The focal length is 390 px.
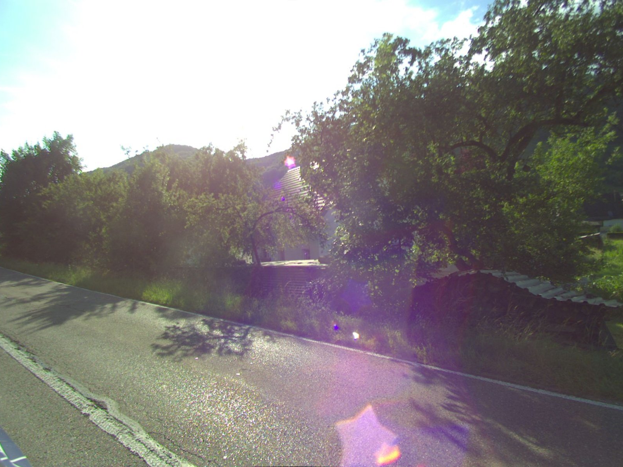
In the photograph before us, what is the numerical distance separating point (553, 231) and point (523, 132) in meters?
2.98

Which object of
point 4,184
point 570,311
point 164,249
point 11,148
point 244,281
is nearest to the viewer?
point 570,311

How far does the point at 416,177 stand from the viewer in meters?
7.36

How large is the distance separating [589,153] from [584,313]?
18.9ft

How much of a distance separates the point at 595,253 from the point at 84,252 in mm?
22877

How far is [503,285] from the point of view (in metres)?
7.12

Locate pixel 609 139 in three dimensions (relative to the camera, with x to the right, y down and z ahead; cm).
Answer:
(753, -231, 1019)

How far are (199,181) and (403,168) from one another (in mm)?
14646

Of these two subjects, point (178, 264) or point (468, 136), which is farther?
point (178, 264)

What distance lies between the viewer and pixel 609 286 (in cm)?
1242

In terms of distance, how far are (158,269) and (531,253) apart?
453 inches

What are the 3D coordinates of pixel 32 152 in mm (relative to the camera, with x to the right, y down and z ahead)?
(-19312, -5453, 26071)

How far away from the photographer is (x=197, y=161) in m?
19.1

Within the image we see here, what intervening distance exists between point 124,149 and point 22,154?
10.0 metres

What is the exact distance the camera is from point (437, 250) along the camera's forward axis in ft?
32.1

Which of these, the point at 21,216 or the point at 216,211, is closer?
the point at 216,211

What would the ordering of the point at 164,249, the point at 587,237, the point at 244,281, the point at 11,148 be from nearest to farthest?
the point at 587,237 < the point at 244,281 < the point at 164,249 < the point at 11,148

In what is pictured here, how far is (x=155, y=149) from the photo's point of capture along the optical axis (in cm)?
2134

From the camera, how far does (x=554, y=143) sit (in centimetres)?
1101

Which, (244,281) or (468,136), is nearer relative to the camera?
(468,136)

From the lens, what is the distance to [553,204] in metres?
10.0

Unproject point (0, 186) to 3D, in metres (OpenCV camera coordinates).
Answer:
(-19.95, -2.92, 24.03)

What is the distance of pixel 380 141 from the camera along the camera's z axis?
6.76 m
